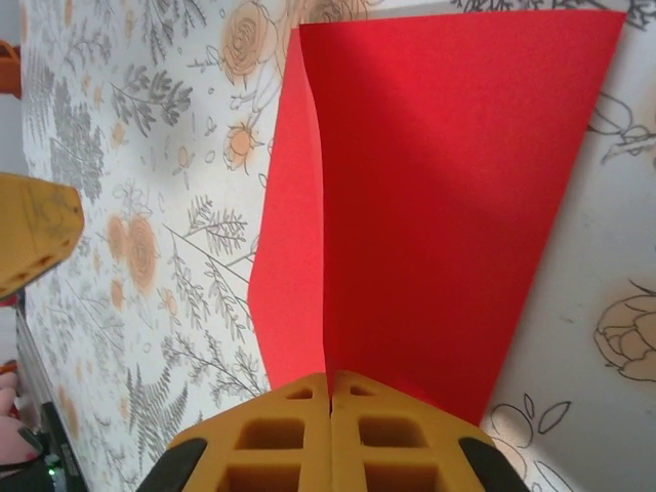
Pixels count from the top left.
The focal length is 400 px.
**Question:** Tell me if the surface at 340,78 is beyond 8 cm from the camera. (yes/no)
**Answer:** Yes

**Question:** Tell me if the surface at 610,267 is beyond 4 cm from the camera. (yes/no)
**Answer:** Yes

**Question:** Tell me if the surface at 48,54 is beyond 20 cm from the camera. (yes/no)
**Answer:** Yes

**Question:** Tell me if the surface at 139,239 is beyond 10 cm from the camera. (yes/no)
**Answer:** Yes

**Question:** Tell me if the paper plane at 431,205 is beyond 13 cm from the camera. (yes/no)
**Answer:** No

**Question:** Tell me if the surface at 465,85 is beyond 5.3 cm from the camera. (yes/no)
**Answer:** Yes

